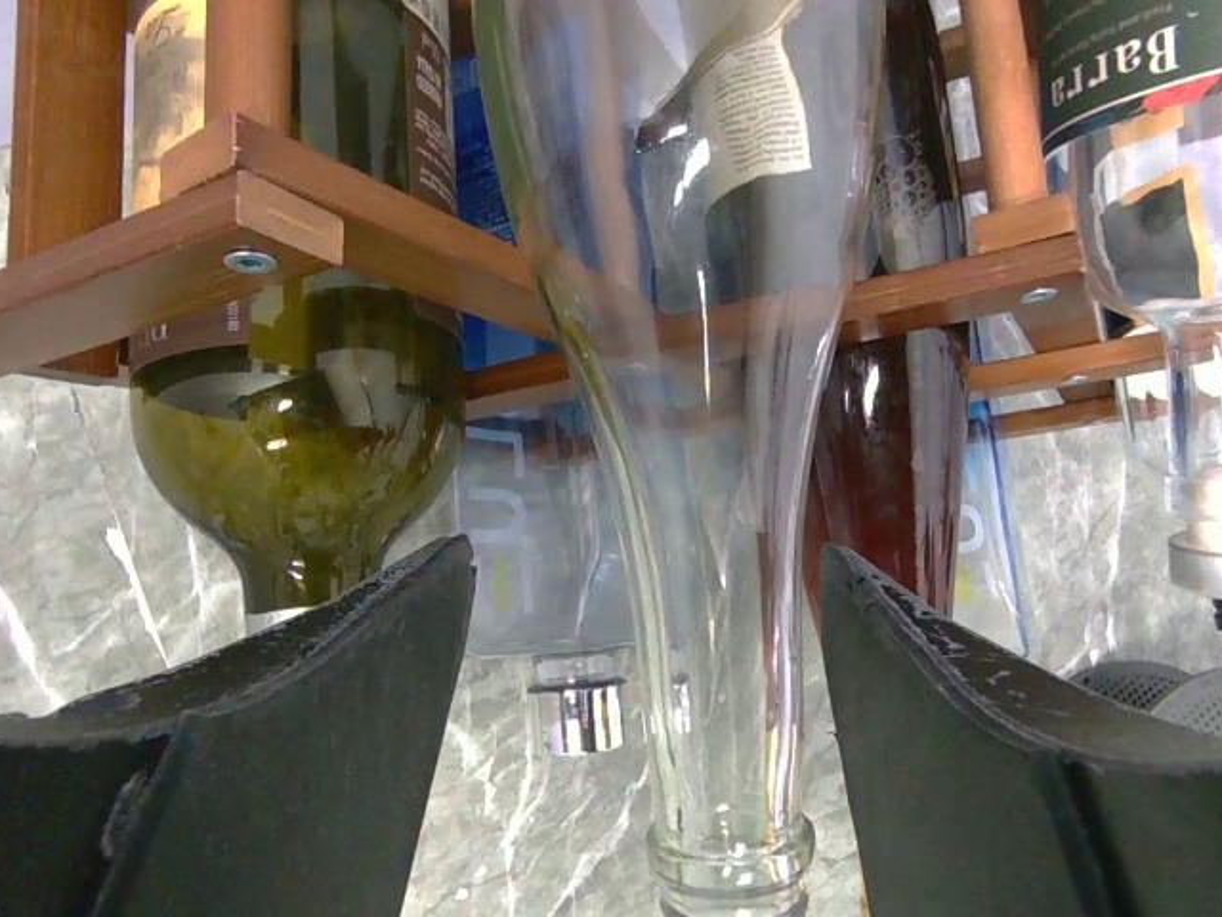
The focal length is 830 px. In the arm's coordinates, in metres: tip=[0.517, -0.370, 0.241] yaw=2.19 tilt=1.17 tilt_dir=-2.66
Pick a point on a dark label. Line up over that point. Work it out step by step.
Dark label: pixel (1137, 56)
Spot straight below the gripper: (635, 563)
Gap right in the image ≈ 0.114 m
Gap up in the image ≈ 0.125 m
Image right, in the arm's axes = (cos(yaw), sin(yaw)) = (cos(2.19), sin(2.19)) = (-0.580, 0.814)
Image up, in the arm's axes = (-sin(yaw), cos(yaw)) = (-0.814, -0.580)
Move = gap right × image right + gap up × image up = 0.114 × (-0.580, 0.814) + 0.125 × (-0.814, -0.580) = (-0.168, 0.020) m
Target = tip + move = (0.517, -0.370) + (-0.168, 0.020) = (0.349, -0.350) m
Distance to move = √((-0.168)² + 0.020²) = 0.169 m
Lined up to begin with (within 0.02 m)? 0.169 ≥ 0.02, so no
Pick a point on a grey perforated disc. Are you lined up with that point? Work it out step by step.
Grey perforated disc: pixel (1200, 705)
Spot straight below the gripper: (635, 563)
Gap right in the image ≈ 0.309 m
Gap up in the image ≈ -0.029 m
Image right, in the arm's axes = (cos(yaw), sin(yaw)) = (cos(2.19), sin(2.19)) = (-0.580, 0.814)
Image up, in the arm's axes = (-sin(yaw), cos(yaw)) = (-0.814, -0.580)
Move = gap right × image right + gap up × image up = 0.309 × (-0.580, 0.814) + (-0.029) × (-0.814, -0.580) = (-0.156, 0.268) m
Target = tip + move = (0.517, -0.370) + (-0.156, 0.268) = (0.361, -0.102) m
Distance to move = √((-0.156)² + 0.268²) = 0.310 m
Lined up (within 0.02 m)? 0.310 ≥ 0.02, so no
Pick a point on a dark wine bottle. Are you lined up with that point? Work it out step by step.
Dark wine bottle: pixel (294, 386)
Spot straight below the gripper: (635, 563)
Gap right in the image ≈ -0.066 m
Gap up in the image ≈ 0.038 m
Image right, in the arm's axes = (cos(yaw), sin(yaw)) = (cos(2.19), sin(2.19)) = (-0.580, 0.814)
Image up, in the arm's axes = (-sin(yaw), cos(yaw)) = (-0.814, -0.580)
Move = gap right × image right + gap up × image up = -0.066 × (-0.580, 0.814) + 0.038 × (-0.814, -0.580) = (0.007, -0.076) m
Target = tip + move = (0.517, -0.370) + (0.007, -0.076) = (0.524, -0.446) m
Distance to move = √(0.007² + (-0.076)²) = 0.076 m
Lined up (within 0.02 m)? 0.076 ≥ 0.02, so no
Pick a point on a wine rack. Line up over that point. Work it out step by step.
Wine rack: pixel (272, 214)
Spot straight below the gripper: (635, 563)
Gap right in the image ≈ -0.065 m
Gap up in the image ≈ 0.046 m
Image right, in the arm's axes = (cos(yaw), sin(yaw)) = (cos(2.19), sin(2.19)) = (-0.580, 0.814)
Image up, in the arm's axes = (-sin(yaw), cos(yaw)) = (-0.814, -0.580)
Move = gap right × image right + gap up × image up = -0.065 × (-0.580, 0.814) + 0.046 × (-0.814, -0.580) = (0.000, -0.080) m
Target = tip + move = (0.517, -0.370) + (0.000, -0.080) = (0.517, -0.450) m
Distance to move = √(0.000² + (-0.080)²) = 0.080 m
Lined up to begin with (within 0.02 m)? 0.080 ≥ 0.02, so no
